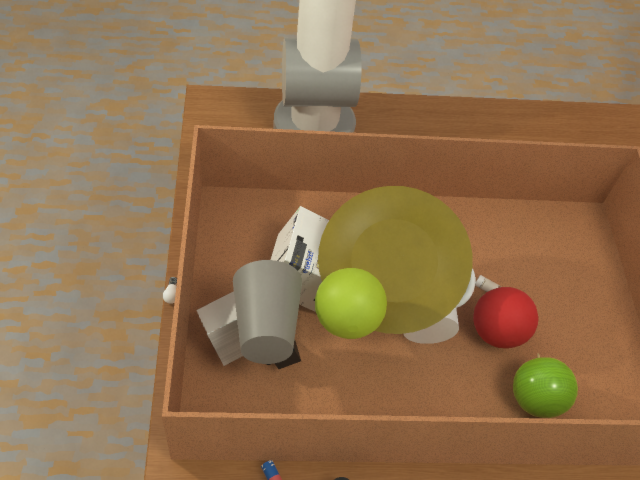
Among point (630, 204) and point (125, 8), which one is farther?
point (125, 8)

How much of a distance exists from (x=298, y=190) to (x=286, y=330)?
33.4 cm

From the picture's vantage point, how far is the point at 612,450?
2.766 ft

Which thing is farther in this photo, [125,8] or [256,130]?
[125,8]

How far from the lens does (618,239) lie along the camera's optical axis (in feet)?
3.501

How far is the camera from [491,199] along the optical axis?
1.104 m

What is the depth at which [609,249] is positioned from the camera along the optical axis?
1.068m

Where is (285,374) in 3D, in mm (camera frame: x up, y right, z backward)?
(-162, -42, -911)

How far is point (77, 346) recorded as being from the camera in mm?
1676

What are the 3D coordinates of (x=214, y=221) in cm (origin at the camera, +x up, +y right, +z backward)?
(2.5, -14.5, -103.7)

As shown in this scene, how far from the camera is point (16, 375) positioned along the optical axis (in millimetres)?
1623

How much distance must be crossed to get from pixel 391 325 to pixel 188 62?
157.9 centimetres

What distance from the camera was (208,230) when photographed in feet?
3.371

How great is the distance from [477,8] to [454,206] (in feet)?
5.389

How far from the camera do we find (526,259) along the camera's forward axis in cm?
104.5

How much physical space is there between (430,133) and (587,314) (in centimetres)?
36.7

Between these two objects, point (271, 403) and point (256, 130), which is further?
point (256, 130)
